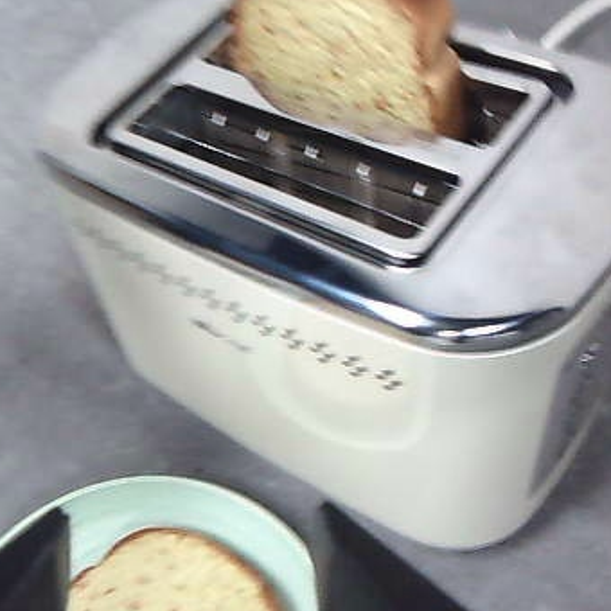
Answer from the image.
Where's the bread at column 342, row 29 relative to you, gripper frame, all three ways? [inches]
Answer:
Right: 2.5 inches, then up: 2.7 inches, then forward: 9.8 inches.
If we only count the gripper's forward direction, how far is the toaster from the fingertips? [inches]
Answer:
5.8 inches.
Horizontal alignment with the toaster requires moving which way, left or right?
Answer:
Right.
